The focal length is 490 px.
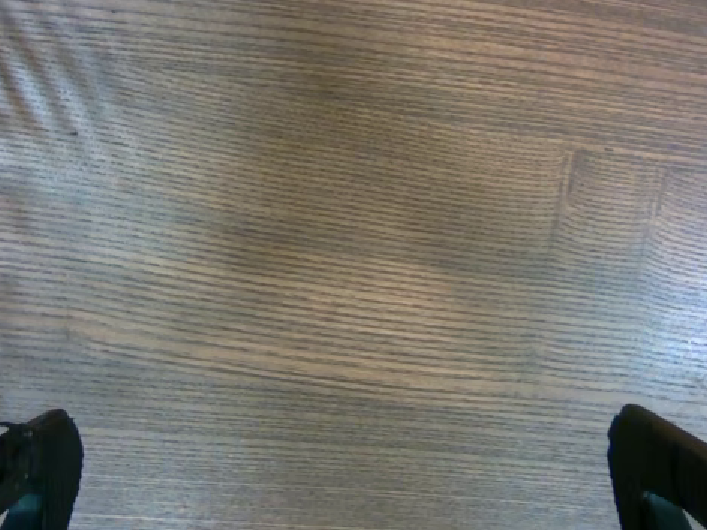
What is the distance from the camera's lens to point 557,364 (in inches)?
7.16

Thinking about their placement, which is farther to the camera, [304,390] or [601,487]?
[304,390]

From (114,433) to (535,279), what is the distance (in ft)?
0.526

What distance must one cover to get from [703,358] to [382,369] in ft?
0.414

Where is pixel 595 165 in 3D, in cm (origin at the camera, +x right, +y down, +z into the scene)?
(8.9, -3.7, 17.8)

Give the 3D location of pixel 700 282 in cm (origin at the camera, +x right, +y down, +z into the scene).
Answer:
(13.3, 0.7, 18.5)

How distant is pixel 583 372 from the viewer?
183mm

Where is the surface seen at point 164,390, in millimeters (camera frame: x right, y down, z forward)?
(-66, 44, 170)

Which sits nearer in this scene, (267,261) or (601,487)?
(601,487)

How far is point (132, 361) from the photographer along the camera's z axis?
16.9 cm

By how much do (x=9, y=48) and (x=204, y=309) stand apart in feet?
0.349

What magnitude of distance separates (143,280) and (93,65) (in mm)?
74

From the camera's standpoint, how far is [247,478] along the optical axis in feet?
0.573

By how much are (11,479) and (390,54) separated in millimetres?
157

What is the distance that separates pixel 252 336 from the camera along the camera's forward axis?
17.1cm

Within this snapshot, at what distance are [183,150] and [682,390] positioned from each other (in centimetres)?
20.7

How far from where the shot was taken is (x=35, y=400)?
16.7cm

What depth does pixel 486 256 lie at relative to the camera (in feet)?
0.580

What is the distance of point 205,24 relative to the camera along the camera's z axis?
16.3 centimetres

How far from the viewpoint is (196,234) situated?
0.550 ft
